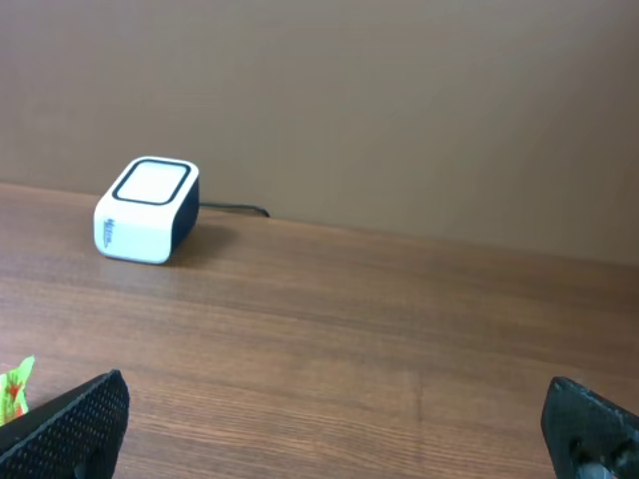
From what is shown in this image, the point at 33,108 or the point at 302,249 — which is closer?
the point at 302,249

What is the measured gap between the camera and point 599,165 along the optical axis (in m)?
0.556

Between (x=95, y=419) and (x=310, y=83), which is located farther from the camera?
(x=310, y=83)

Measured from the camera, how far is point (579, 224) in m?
0.593

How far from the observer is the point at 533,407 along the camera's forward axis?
345mm

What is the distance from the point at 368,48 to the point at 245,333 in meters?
0.370

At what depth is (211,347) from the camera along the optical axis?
1.239 feet

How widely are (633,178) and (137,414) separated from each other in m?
0.637

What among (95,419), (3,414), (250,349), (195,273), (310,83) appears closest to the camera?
(95,419)

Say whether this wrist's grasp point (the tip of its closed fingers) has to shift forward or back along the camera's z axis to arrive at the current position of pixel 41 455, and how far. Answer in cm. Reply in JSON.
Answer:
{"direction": "back", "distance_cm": 2.5}

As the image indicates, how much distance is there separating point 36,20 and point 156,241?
0.348 m

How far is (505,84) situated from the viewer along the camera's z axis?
0.529 meters

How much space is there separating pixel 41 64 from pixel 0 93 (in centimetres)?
8.2

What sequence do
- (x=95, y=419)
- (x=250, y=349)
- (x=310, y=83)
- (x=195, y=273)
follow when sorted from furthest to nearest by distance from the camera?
(x=310, y=83), (x=195, y=273), (x=250, y=349), (x=95, y=419)

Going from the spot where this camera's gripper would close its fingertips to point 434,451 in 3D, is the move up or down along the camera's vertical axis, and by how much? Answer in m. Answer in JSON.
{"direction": "down", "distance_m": 0.115}

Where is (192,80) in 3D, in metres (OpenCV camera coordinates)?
(-0.167, -0.210, 0.573)

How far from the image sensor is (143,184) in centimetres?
50.9

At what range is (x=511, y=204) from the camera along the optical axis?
23.38 inches

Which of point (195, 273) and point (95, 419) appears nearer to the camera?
point (95, 419)

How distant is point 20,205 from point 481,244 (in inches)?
25.55

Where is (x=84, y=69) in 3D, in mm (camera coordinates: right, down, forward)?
(-314, -227, 584)

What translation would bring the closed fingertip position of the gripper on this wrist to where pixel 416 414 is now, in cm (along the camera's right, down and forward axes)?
(7.1, 10.0, 23.5)

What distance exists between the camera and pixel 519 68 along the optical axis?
0.518 m

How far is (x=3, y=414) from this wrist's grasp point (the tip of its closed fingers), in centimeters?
27.2

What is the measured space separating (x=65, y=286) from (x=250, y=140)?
0.291m

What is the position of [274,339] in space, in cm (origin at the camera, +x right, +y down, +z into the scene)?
(-4.0, 9.1, 39.6)

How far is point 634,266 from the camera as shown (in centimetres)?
60.8
